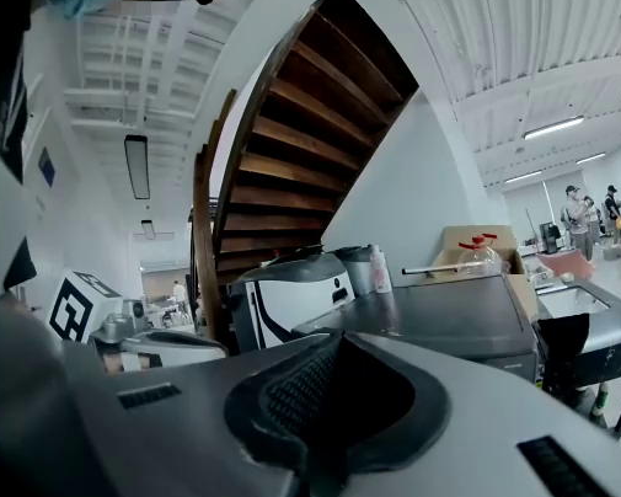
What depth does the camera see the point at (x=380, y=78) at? Roughly 3.6 feet.
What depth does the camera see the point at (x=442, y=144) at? Roughly 4.2 feet.
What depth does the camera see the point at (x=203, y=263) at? Roughly 5.3 feet.
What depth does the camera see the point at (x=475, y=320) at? Roughly 0.9 feet.
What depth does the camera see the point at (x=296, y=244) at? Roughly 7.4 feet.
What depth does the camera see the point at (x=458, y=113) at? Roughly 4.7 feet.
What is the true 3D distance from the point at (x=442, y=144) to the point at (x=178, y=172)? Roughly 10.4 feet.
